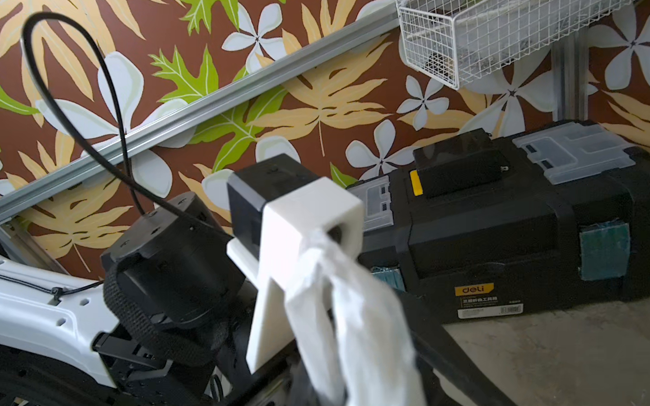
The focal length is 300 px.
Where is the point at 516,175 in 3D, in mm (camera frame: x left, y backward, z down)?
(-252, -413, -35)

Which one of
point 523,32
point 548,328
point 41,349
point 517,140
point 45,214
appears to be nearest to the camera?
point 41,349

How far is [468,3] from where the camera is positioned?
0.479 m

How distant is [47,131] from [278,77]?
1.242 feet

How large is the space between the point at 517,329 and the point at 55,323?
0.527 meters

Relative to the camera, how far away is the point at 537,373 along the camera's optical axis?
39.4cm

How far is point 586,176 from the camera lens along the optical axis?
0.365m

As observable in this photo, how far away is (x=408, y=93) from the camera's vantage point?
0.551m

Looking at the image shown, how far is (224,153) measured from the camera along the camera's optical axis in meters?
0.533

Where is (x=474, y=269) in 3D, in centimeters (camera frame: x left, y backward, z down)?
(-19.5, -41.1, 8.1)

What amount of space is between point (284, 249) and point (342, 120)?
1.580 ft

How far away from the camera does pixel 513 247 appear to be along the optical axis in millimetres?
389

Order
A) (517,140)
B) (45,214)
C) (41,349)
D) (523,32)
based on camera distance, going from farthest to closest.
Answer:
1. (45,214)
2. (517,140)
3. (523,32)
4. (41,349)

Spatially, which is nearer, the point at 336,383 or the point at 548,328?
the point at 336,383

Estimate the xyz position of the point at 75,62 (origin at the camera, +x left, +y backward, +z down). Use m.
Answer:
(0.371, -0.432, -0.195)

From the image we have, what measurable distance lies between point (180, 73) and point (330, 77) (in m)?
0.243

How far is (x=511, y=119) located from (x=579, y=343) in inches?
15.15

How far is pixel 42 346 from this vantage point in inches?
9.06

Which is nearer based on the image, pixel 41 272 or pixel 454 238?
pixel 41 272

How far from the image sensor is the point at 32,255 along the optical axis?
1.718ft

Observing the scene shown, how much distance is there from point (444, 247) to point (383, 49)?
31.9 cm

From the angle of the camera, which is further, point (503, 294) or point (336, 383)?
point (503, 294)

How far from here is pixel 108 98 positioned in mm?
460
